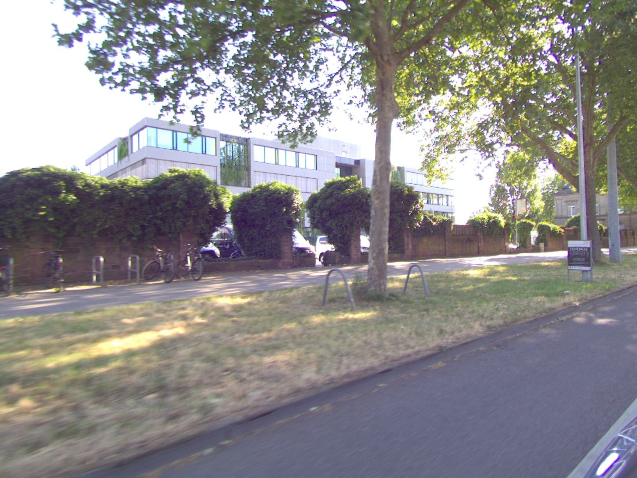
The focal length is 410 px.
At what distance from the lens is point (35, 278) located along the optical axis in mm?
12001

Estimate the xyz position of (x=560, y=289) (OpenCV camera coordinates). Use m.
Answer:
(5.65, 1.13, 9.74)

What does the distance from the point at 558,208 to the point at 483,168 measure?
62042 mm

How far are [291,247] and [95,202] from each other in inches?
428

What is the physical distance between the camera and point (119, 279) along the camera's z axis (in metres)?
13.0

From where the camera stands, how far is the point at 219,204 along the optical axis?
15.8m

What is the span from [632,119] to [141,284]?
2606cm

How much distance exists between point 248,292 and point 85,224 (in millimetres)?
6781

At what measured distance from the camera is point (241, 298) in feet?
29.1

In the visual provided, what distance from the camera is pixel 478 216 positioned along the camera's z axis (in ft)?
102

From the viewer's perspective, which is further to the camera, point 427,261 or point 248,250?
point 427,261

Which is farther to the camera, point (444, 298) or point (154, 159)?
point (154, 159)

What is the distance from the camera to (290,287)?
428 inches

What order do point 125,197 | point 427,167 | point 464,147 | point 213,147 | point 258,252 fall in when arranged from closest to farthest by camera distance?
point 125,197 → point 258,252 → point 464,147 → point 427,167 → point 213,147

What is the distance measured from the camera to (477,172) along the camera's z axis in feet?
89.0

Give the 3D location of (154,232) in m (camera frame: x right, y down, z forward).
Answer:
(-5.89, -0.23, 14.43)

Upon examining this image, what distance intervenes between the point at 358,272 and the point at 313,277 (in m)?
4.82

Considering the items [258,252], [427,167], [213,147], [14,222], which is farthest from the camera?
[213,147]

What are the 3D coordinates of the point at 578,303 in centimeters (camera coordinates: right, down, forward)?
(515, 124, 831)

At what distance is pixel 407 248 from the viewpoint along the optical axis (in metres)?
24.7

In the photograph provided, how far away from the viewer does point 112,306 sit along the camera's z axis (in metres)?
7.88

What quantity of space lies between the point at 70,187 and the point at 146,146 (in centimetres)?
3869

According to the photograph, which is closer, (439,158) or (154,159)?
(439,158)
